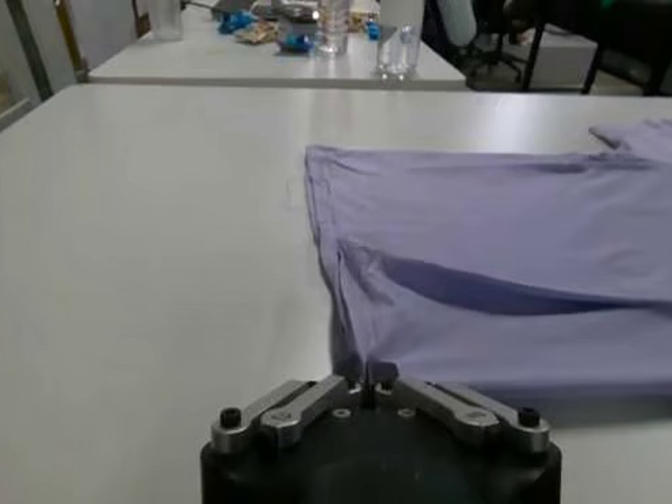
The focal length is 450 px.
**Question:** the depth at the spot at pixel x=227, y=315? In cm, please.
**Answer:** Roughly 27.5 cm

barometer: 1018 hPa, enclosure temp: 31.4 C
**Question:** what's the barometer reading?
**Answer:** 1018 hPa

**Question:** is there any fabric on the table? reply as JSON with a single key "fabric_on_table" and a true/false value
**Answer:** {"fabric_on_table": true}

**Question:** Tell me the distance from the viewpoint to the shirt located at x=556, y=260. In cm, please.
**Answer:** Roughly 31.5 cm

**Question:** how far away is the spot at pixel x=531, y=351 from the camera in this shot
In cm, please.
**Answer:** Roughly 26.3 cm

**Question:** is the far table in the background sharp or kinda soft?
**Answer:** a bit soft

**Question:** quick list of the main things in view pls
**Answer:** gripper, purple cloth, white tables, clear containers, office chair

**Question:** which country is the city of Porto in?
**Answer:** Portugal

